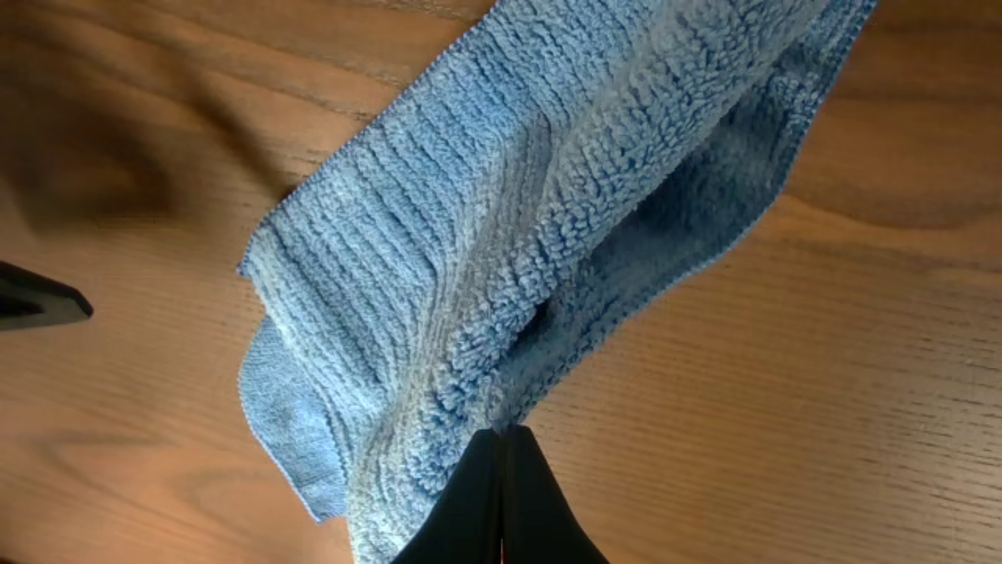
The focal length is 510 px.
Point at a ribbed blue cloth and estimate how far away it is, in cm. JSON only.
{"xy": [569, 166], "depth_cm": 13.5}
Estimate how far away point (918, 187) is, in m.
0.154
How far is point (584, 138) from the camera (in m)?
0.136
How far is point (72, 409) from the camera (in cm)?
28.7
